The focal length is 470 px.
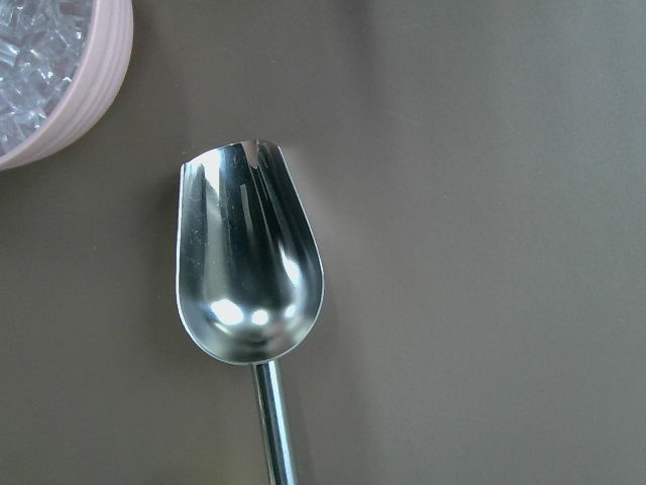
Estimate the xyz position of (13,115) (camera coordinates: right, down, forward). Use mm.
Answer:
(-181, -73, 271)

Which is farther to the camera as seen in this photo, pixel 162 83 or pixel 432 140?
pixel 162 83

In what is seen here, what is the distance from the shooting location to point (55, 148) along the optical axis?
273 millimetres

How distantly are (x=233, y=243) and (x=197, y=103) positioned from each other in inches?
4.09

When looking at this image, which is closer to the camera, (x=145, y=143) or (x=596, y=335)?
(x=596, y=335)

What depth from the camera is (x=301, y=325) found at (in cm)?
29.3

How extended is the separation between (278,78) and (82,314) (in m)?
0.23

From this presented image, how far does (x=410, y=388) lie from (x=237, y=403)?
0.13 meters

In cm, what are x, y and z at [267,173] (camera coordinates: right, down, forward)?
(-3.7, -4.4, 30.6)

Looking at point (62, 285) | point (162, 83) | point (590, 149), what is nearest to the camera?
point (590, 149)

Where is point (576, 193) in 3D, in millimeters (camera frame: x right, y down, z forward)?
(163, -31, 300)

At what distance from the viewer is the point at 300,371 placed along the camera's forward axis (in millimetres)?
336

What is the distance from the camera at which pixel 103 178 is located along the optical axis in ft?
1.12

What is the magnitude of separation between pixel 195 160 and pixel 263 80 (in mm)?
72

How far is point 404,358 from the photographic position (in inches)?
12.79

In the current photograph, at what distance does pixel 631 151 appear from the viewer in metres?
0.29

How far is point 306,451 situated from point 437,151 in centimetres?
23.3

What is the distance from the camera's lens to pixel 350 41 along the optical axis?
311 millimetres

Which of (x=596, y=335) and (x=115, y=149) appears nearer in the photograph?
(x=596, y=335)

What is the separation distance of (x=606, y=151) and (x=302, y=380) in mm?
254

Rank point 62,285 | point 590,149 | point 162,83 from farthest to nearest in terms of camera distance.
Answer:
point 62,285
point 162,83
point 590,149

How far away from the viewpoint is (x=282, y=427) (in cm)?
29.0

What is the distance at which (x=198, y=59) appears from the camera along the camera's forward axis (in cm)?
32.5
